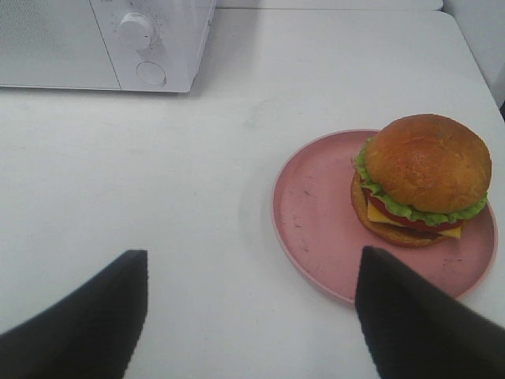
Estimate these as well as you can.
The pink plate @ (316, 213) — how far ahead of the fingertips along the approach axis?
236 mm.
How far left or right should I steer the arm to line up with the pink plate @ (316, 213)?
66 mm right.
